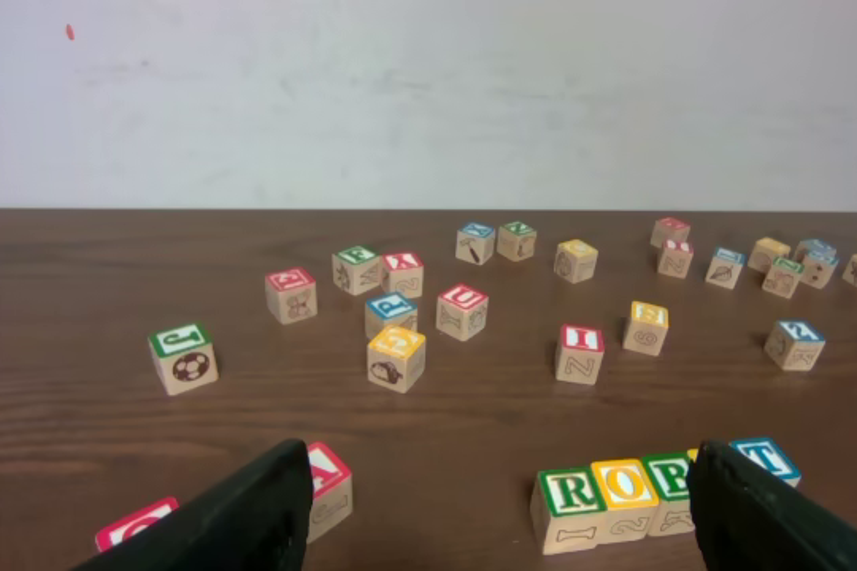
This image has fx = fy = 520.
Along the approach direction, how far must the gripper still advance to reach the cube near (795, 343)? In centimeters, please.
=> Still 28.0 centimeters.
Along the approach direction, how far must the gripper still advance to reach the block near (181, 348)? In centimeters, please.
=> Still 19.8 centimeters.
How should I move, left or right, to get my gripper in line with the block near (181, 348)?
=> I'd say left.
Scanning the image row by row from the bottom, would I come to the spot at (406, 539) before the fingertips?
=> Yes.
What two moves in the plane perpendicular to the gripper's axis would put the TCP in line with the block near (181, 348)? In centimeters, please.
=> Go 19.6 centimeters to the left and 10.2 centimeters down.
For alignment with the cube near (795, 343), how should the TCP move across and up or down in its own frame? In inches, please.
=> To center the cube near (795, 343) on the tool axis, the gripper moves 9.4 inches to the right and 5.9 inches down.
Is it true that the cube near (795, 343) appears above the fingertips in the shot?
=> Yes.
